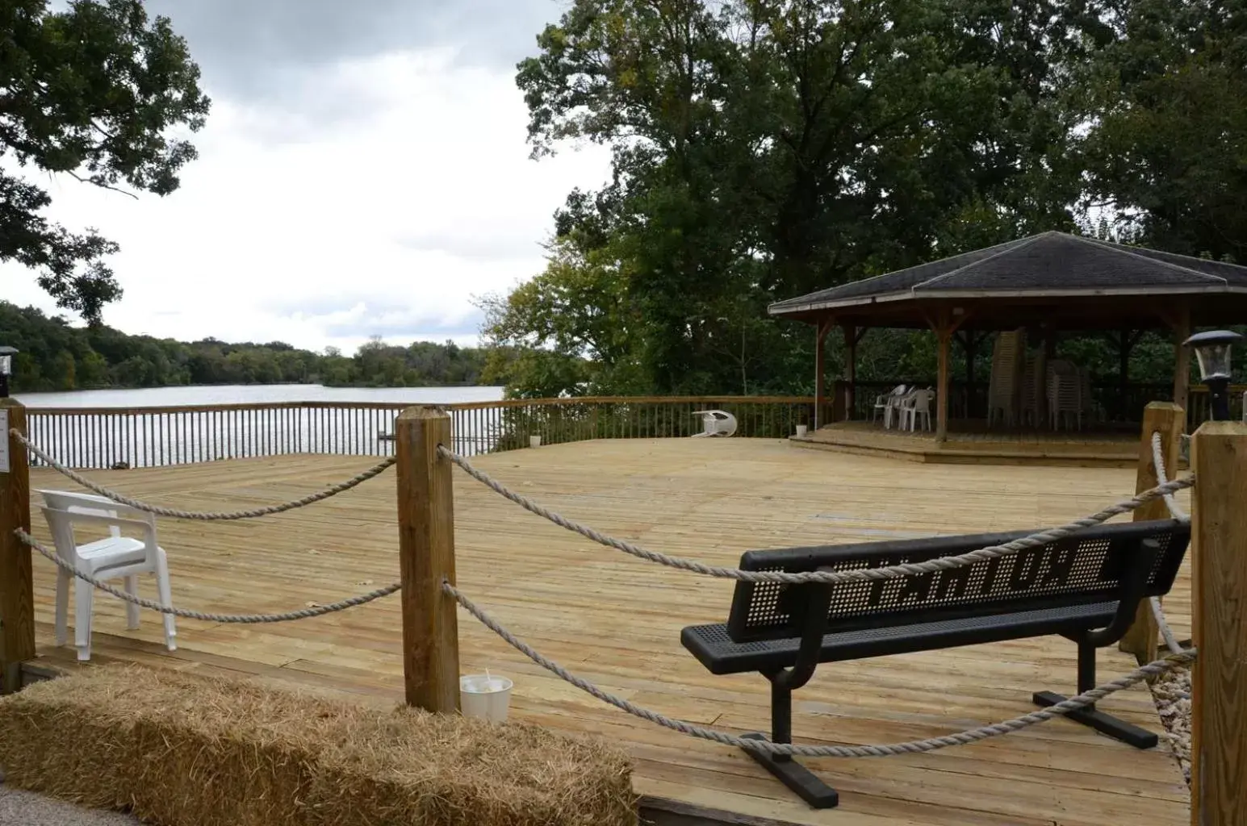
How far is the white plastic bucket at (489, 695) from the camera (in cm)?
284.4
